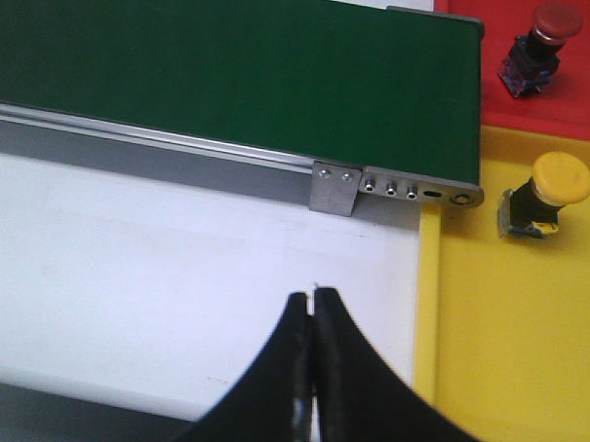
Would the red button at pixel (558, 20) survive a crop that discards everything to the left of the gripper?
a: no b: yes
b
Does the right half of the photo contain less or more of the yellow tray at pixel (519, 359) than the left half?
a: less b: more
b
